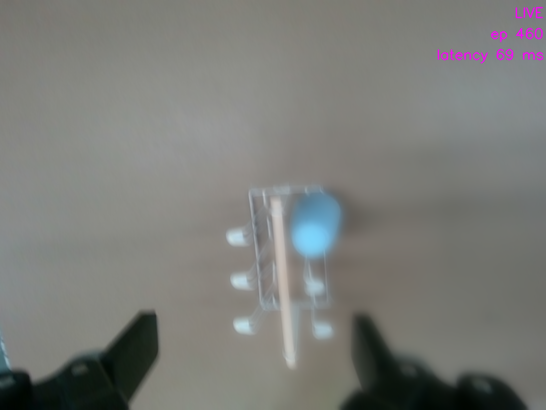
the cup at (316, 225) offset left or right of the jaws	right 6.5 centimeters
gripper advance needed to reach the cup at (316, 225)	28.8 centimeters
